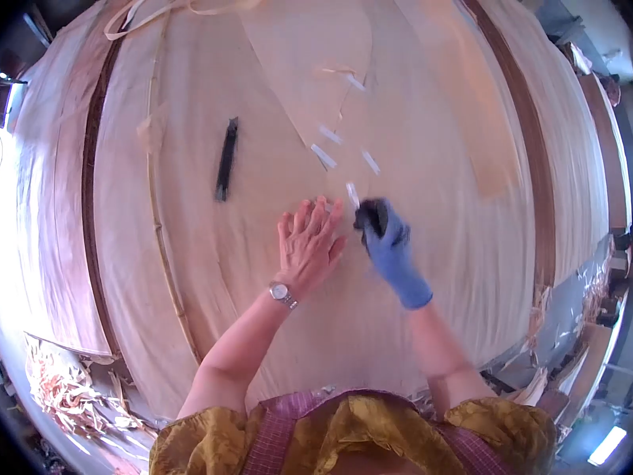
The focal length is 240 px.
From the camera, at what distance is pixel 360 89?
450 millimetres

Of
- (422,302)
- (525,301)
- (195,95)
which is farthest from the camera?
(525,301)

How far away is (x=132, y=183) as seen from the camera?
1.211ft

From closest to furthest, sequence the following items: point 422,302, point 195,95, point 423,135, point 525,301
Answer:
point 422,302
point 195,95
point 423,135
point 525,301

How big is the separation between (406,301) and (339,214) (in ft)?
0.619

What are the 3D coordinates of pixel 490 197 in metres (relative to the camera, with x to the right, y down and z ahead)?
(0.453, -0.102, 0.511)

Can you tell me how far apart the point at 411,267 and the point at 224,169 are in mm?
361

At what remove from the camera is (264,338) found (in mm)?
359

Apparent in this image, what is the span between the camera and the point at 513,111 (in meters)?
0.547

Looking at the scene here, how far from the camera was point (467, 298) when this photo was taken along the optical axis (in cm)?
52.0

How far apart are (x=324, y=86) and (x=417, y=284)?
422 mm

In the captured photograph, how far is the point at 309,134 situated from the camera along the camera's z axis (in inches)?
17.43

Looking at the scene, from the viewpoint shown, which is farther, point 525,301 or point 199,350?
point 525,301

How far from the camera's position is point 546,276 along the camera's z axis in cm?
96.3

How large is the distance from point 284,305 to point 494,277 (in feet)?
1.826

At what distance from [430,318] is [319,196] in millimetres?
289

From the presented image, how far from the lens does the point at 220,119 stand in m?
0.412

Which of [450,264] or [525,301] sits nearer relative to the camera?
[450,264]

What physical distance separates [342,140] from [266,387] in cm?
55.2

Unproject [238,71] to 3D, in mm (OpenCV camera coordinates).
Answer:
(-171, -349, 408)

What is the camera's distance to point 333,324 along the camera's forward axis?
0.470 meters

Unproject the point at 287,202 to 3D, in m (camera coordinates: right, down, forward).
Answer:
(-0.054, -0.064, 0.445)
